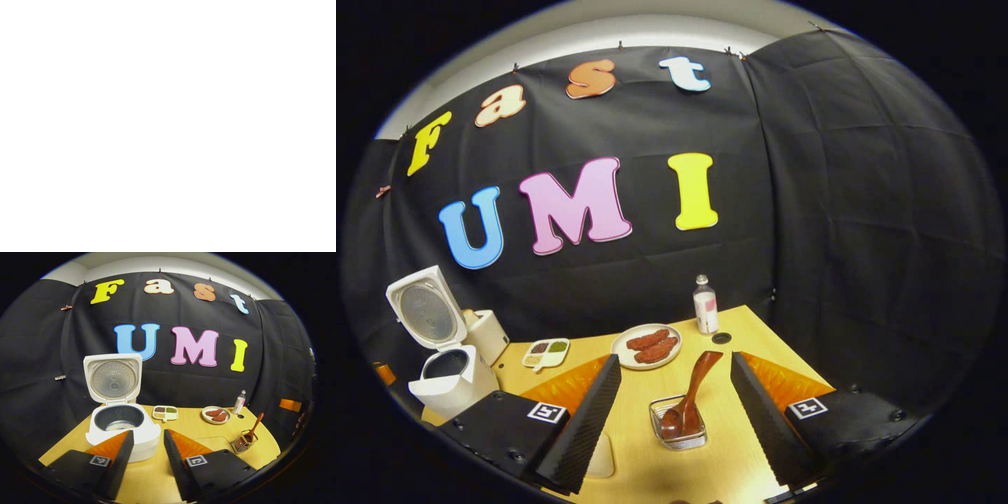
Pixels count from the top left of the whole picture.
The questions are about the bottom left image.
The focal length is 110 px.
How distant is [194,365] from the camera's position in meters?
0.768

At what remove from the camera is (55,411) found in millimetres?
507

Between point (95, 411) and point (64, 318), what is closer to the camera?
point (95, 411)

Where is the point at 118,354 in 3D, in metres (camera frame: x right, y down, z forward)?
(-0.189, -0.104, 0.392)

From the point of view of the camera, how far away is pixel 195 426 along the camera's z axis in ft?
1.814

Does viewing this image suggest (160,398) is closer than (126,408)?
No

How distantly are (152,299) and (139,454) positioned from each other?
1008 mm

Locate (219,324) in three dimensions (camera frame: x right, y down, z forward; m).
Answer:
(0.427, -0.466, 0.712)

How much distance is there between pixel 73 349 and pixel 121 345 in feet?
1.423

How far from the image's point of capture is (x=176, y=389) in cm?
79.6

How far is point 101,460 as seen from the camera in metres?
0.055

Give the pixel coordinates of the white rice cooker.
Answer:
[122, 427]

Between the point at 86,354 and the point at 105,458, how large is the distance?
35.18 inches

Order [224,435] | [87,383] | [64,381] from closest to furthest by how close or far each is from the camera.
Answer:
[87,383] < [224,435] < [64,381]

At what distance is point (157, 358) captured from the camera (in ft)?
2.452

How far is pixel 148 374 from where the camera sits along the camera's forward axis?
762 mm

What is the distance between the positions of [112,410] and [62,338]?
0.823 meters

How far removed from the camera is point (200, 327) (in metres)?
0.710
